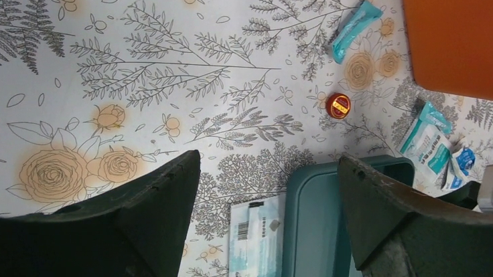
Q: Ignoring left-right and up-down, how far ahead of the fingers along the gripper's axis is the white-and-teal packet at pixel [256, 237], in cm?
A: 1.4 cm.
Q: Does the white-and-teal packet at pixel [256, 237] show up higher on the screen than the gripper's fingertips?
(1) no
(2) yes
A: (1)
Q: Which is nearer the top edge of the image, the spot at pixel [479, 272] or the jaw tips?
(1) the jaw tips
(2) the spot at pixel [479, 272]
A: (1)
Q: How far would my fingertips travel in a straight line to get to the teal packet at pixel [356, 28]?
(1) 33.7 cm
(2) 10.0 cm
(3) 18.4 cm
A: (3)
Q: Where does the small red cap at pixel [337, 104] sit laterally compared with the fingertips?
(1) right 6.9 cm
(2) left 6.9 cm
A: (1)
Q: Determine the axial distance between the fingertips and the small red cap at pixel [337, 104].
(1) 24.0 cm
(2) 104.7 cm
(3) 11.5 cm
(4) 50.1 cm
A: (3)
